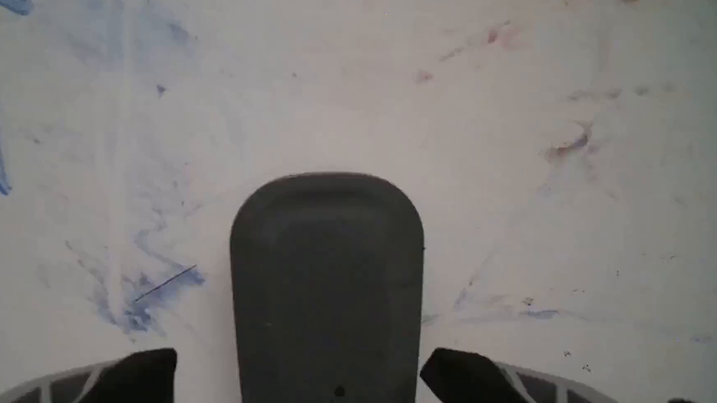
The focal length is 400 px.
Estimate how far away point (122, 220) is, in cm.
13.8
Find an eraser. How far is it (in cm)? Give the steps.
Position in the image: (327, 344)
Endpoints: (236, 345), (419, 335)
Span in pixels = √((419 − 236)² + (345 − 335)²) = 183 px
True span ≈ 5.9 cm
Depth = focal length × true span / span in pixels = 400 × 5.9 / 183 = 12.9 cm
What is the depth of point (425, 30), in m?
0.12
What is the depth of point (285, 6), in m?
0.12
